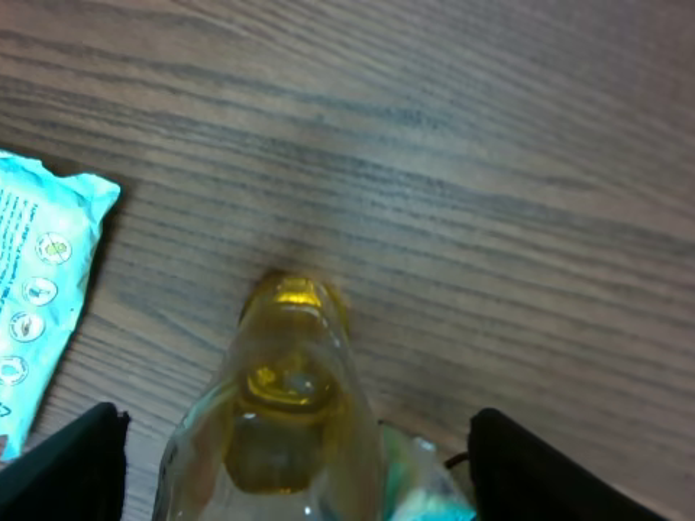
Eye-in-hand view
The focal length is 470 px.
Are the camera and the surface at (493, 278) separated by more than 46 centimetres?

nope

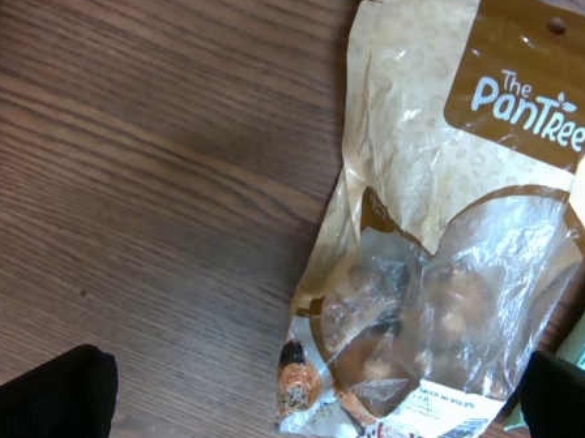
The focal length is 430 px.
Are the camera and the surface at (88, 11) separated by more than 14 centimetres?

yep

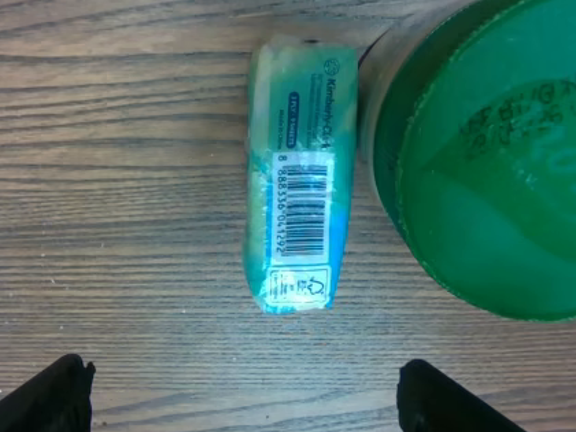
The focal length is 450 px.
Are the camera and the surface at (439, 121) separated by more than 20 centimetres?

nope

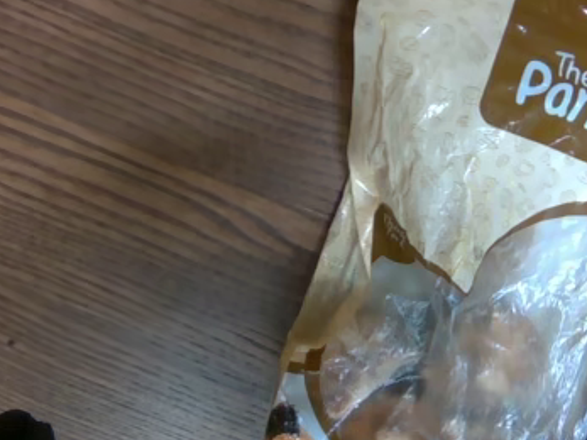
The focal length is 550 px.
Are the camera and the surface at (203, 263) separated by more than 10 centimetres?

yep

